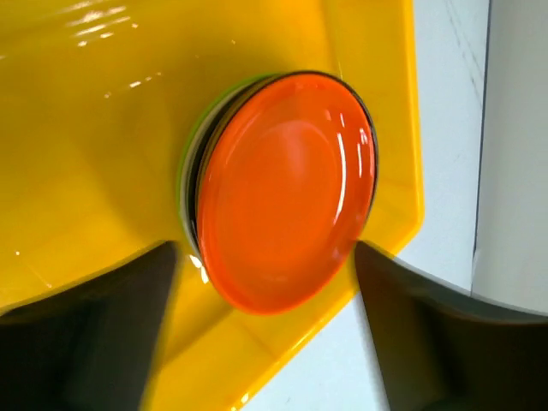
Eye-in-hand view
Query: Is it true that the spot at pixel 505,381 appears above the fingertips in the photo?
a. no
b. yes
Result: a.
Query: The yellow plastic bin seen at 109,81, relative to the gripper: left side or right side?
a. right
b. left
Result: b.
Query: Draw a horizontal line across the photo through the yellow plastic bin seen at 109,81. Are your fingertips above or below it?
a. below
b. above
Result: a.
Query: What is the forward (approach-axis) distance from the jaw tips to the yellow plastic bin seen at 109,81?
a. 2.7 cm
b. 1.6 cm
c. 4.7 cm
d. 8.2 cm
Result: d.
